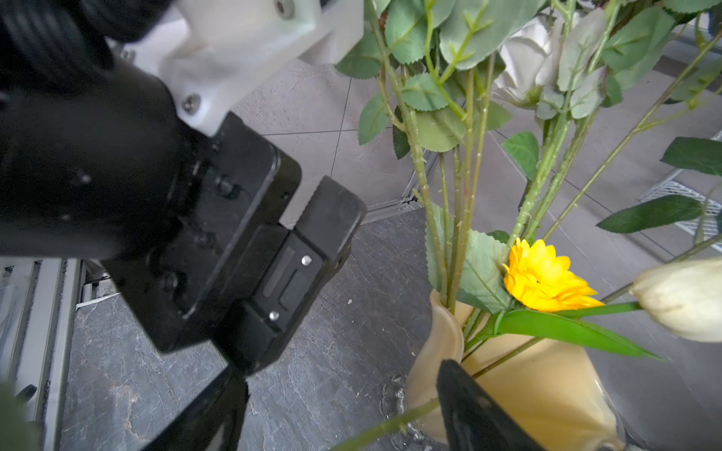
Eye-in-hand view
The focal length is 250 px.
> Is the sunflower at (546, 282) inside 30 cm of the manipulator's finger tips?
Yes
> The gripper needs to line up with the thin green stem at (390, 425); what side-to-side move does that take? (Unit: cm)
Just about 5.6 cm to the right.
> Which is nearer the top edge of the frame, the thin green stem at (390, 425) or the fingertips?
The fingertips are nearer the top of the frame than the thin green stem at (390, 425).
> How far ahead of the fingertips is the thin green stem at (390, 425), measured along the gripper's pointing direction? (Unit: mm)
Still 129 mm.
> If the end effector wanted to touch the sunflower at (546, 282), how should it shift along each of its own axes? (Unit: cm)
It's 15.1 cm to the right, 3.4 cm down and 9.3 cm forward.
